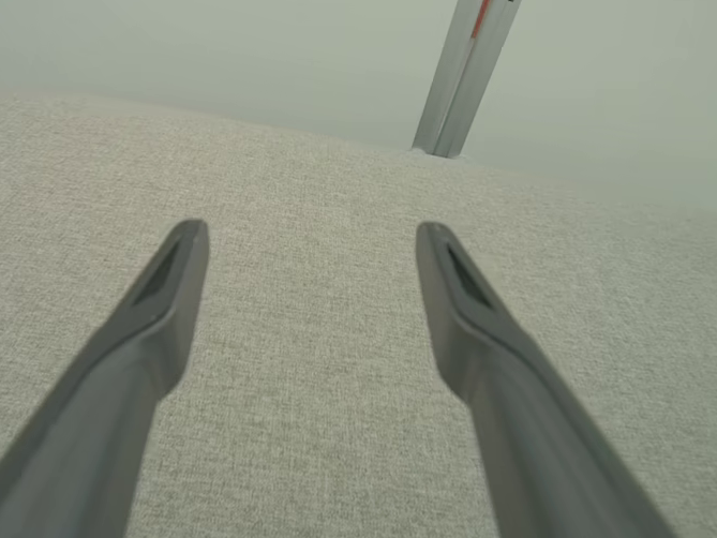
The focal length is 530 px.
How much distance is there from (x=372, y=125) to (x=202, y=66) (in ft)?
0.856

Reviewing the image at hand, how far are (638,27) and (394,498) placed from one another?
2.352 ft

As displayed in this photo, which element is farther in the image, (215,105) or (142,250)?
(215,105)

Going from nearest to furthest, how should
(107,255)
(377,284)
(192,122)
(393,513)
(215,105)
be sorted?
(393,513) < (107,255) < (377,284) < (192,122) < (215,105)

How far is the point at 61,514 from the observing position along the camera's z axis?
0.189ft

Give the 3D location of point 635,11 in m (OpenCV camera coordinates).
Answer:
(0.357, -0.333, 0.674)

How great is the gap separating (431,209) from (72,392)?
328 millimetres

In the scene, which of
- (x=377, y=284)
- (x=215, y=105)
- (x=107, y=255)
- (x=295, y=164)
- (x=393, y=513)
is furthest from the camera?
(x=215, y=105)

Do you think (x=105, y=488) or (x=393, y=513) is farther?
(x=393, y=513)

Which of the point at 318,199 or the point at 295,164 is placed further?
the point at 295,164

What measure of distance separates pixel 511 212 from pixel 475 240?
66 mm

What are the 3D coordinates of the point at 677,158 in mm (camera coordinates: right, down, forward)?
(473, -167, 809)

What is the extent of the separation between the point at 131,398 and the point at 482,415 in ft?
0.163

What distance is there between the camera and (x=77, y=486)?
60 mm

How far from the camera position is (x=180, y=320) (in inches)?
3.25

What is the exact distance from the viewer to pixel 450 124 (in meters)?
0.764

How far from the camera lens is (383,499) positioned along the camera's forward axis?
0.208 m

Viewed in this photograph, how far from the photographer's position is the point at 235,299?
260 mm

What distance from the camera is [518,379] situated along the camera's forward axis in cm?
7.5

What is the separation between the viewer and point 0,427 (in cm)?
18.7

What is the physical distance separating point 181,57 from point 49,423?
28.56 inches

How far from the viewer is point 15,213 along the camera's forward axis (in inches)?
10.64

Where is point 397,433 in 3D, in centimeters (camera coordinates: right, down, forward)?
(1.6, 6.8, 23.0)
